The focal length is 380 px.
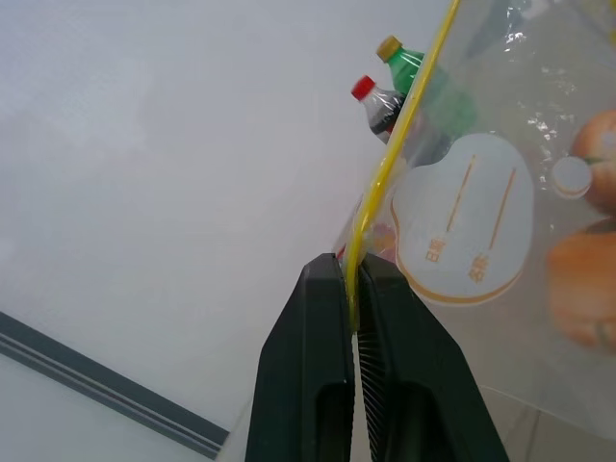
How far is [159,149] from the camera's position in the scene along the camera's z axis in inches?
26.62

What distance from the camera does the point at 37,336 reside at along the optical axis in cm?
63.4

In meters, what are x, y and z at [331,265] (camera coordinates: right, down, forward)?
(0.006, 0.007, 0.085)

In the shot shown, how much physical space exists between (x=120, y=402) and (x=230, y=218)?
36.8 centimetres

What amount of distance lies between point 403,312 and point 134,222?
67.9cm

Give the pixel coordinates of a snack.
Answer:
[582, 290]

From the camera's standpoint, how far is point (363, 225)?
0.308 ft

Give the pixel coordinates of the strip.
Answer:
(395, 144)

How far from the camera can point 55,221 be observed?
636 millimetres

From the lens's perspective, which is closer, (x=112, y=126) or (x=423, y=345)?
(x=423, y=345)

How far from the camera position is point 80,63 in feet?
2.100

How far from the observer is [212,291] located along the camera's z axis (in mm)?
712

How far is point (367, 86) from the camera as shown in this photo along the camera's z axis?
1.438ft

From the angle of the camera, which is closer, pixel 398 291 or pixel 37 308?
pixel 398 291

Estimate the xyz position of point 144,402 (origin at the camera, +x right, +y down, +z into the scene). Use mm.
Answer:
(-280, 295, 651)

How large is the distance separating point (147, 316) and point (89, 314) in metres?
0.094

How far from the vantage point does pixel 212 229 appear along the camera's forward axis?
0.708 m

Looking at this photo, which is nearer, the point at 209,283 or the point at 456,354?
the point at 456,354

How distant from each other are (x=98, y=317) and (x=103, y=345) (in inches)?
1.95
